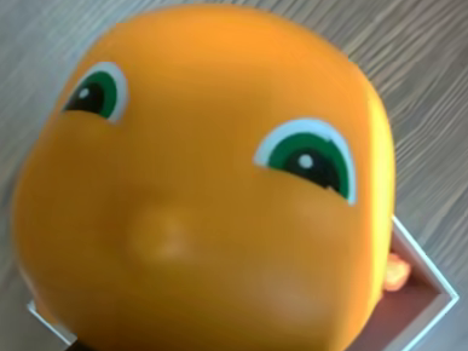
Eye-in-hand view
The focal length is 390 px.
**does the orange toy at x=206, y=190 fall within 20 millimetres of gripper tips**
no

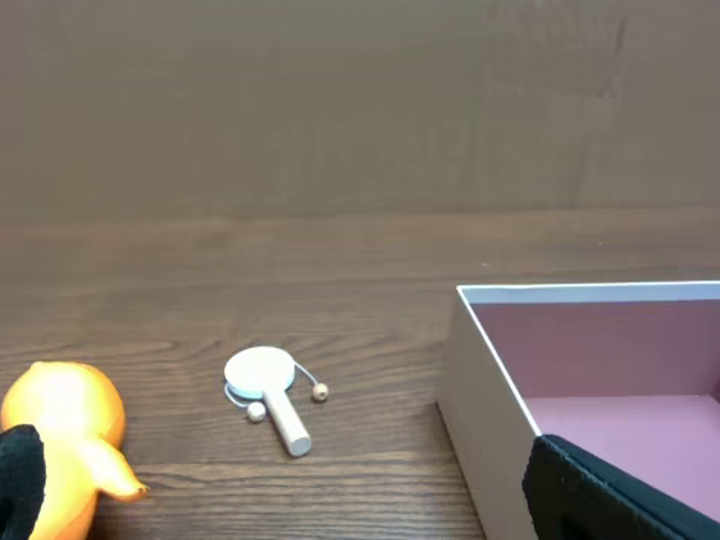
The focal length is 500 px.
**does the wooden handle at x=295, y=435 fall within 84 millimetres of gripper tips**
no

